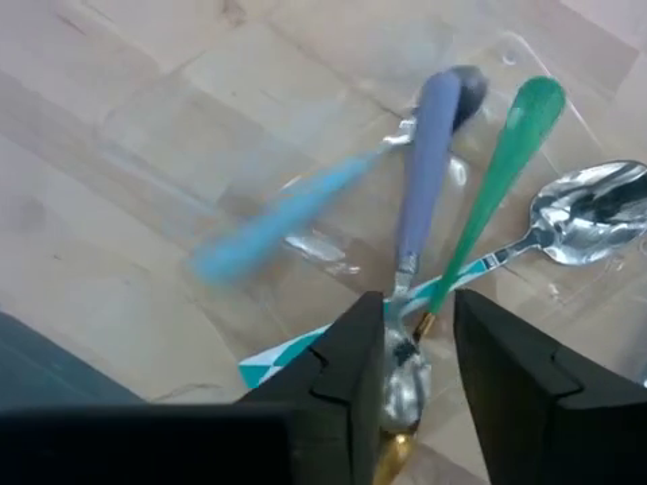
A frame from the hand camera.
Prompt: Measuring x from the photo's centre, increasing to the left, is the green-handled spoon seen at 504,160's horizontal error negative or positive?
Response: Negative

Prompt: Which way does the purple-handled spoon seen at 427,160 travel if it's shoved outward, away from the photo's middle, left or right?
Response: Right

Prompt: On a slide of this picture viewed from its printed side, which way from the metal spoon seen at 597,209 is the purple-handled spoon seen at 427,160, left or right?
Response: Left

